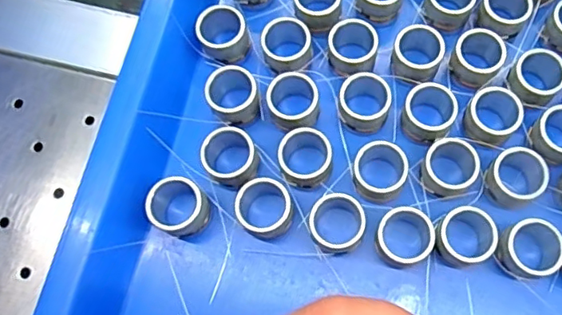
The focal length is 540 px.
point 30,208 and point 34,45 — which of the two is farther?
point 34,45

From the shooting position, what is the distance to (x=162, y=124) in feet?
0.884

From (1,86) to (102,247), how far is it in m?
0.117

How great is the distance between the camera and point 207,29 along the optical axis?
0.280 meters

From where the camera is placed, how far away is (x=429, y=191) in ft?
0.823

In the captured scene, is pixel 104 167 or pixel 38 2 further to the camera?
pixel 38 2

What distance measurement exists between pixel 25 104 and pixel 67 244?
0.318 feet

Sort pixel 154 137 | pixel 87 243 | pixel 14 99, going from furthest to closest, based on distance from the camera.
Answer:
pixel 14 99
pixel 154 137
pixel 87 243

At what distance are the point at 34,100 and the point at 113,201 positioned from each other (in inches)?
3.53

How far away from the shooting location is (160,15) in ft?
0.869

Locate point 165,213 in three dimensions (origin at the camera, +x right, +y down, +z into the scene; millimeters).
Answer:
(-55, 27, 271)

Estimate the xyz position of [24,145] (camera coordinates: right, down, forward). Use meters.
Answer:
(-0.128, -0.007, 0.288)

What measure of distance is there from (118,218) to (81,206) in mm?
16

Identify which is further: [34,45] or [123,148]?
[34,45]

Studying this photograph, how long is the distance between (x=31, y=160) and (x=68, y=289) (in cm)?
8.4

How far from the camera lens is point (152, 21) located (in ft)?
0.866

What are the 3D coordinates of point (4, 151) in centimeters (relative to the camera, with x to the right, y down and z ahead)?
(-13.8, -0.3, 28.8)

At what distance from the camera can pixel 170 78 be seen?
10.73 inches

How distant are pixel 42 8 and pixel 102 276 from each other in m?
0.160

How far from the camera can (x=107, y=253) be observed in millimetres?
244

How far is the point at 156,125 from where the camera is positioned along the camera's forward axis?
266 millimetres

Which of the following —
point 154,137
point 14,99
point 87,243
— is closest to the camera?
point 87,243

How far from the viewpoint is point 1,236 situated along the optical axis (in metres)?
0.278
